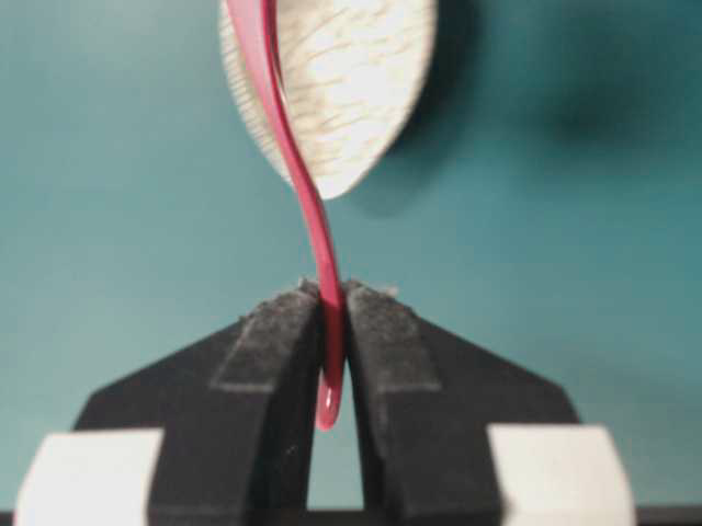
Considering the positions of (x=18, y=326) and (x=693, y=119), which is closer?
(x=693, y=119)

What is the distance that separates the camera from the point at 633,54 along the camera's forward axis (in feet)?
0.731

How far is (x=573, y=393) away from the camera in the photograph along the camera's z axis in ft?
0.797

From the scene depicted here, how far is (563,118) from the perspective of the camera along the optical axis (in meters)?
0.229

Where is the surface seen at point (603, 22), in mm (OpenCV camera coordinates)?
(80, -79, 223)

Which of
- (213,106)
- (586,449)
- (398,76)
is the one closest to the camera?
(586,449)

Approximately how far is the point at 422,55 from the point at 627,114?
0.072 meters

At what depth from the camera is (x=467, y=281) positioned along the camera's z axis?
24.3cm

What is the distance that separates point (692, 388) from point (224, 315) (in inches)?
6.39

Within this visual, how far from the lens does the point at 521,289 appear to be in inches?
9.45

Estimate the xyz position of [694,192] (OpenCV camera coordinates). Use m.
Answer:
(0.110, -0.026, 0.226)

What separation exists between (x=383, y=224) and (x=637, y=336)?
0.093 m

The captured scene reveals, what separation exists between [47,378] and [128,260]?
0.059 meters

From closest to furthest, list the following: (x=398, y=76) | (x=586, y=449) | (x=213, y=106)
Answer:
(x=586, y=449) < (x=398, y=76) < (x=213, y=106)

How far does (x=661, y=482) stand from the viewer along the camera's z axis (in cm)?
24.3

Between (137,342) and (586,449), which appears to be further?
(137,342)

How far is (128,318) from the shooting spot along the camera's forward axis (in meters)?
0.266

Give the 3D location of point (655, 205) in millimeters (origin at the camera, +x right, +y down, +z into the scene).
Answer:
(99, -22, 229)

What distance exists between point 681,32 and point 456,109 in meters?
0.072

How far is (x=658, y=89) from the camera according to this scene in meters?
0.223

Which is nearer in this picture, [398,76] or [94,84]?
[398,76]

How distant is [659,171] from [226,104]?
145mm

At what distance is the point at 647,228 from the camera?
230 millimetres
